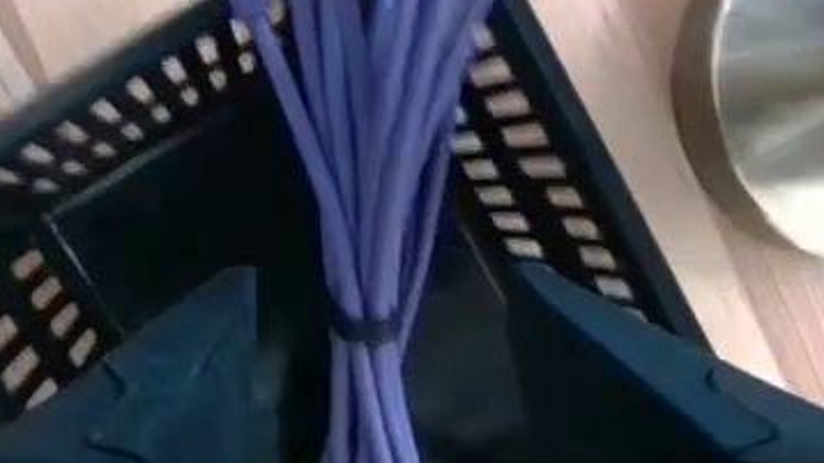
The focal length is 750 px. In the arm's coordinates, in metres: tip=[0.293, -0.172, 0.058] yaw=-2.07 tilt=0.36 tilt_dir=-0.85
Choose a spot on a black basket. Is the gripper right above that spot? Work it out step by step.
Black basket: pixel (10, 261)
Spot straight below the gripper: (383, 284)
Gap right in the picture: about -0.066 m
Gap up in the picture: about -0.001 m
Picture right, in the arm's axes = (cos(yaw), sin(yaw)) = (cos(-2.07), sin(-2.07)) = (-0.479, -0.878)
Picture up, in the arm's axes = (-sin(yaw), cos(yaw)) = (0.878, -0.479)
Move = gap right * picture right + gap up * picture up = -0.066 * (-0.479, -0.878) + (-0.001) * (0.878, -0.479) = (0.031, 0.058) m
New position = tip + move = (0.293, -0.172) + (0.031, 0.058) = (0.324, -0.114) m
Distance to move = sqrt(0.031^2 + 0.058^2) = 0.066 m
Lined up (within 0.02 m)? 0.066 >= 0.02, so no
